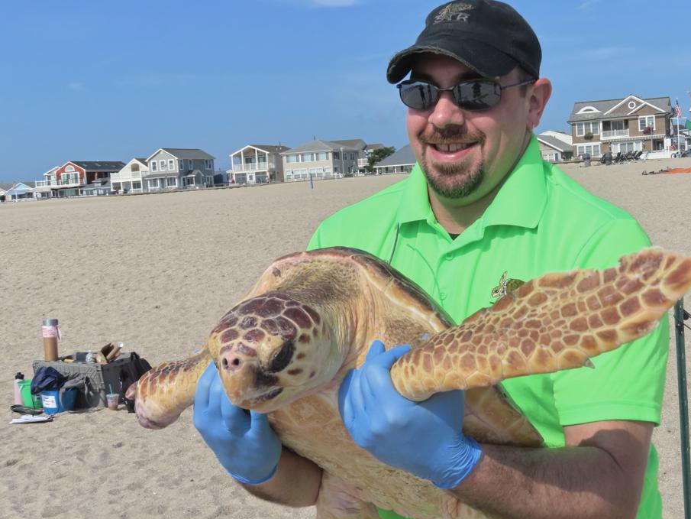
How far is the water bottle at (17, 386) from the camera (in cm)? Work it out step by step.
Endpoints: (19, 372), (17, 404)
Real size ~ 31.0 cm
Size in pixels = sqrt((19 - 17)**2 + (404 - 372)**2) = 32 px
Focal length ~ 690 px
Depth = focal length * real size / size in pixels = 690 * 31.0 / 32 = 668.4 cm
